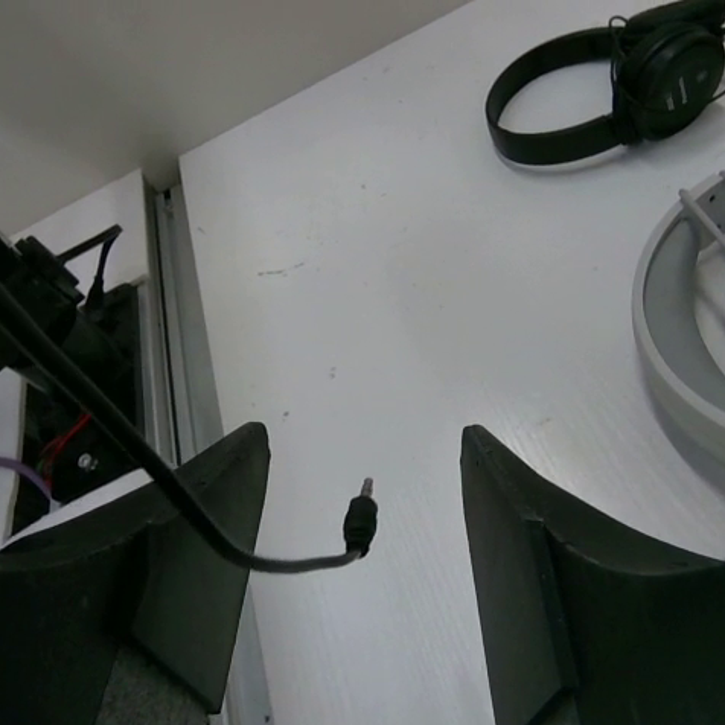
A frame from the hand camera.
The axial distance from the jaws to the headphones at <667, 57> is 30.3 cm.
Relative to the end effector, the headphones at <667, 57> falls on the right.
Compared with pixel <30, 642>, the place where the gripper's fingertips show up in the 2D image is higher.
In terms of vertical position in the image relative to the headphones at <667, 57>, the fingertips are further down.
